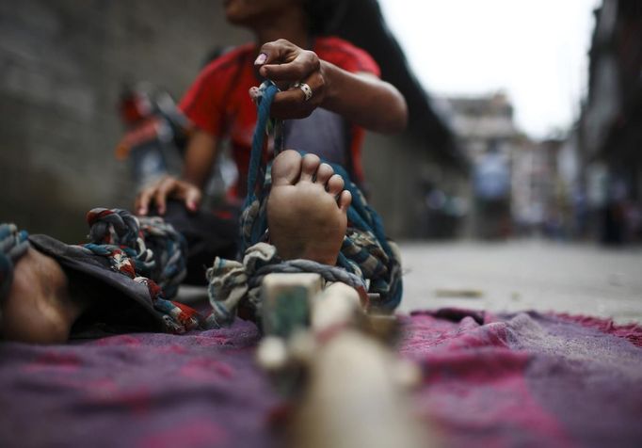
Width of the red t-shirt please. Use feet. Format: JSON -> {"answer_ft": 1.1}
